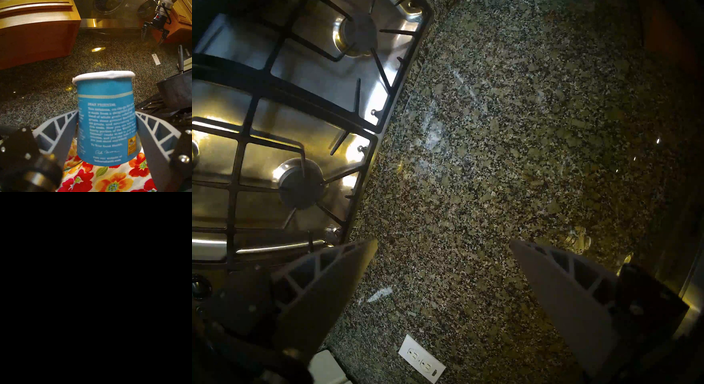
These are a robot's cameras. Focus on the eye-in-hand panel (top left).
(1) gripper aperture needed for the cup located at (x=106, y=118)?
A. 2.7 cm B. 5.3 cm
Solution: B.
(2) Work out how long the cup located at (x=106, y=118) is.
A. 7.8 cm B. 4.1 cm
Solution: A.
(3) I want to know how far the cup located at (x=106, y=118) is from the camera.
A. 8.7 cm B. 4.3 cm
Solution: A.
